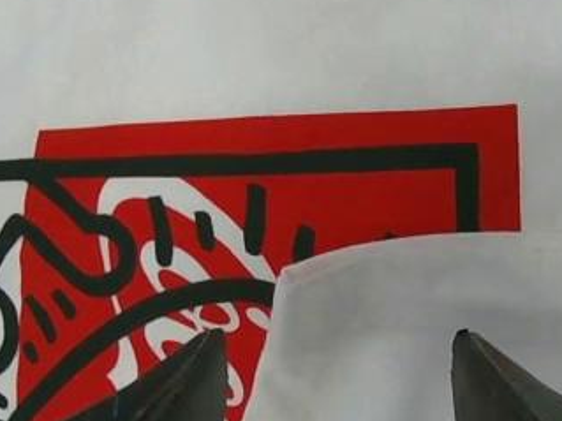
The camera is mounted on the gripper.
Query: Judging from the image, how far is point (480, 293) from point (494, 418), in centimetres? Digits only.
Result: 8.7
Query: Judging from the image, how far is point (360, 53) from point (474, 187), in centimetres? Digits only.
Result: 4.9
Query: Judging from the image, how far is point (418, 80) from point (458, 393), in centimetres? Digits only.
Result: 9.0
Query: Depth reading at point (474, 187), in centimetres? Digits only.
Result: 18.2
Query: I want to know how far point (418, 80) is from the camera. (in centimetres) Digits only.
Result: 18.8
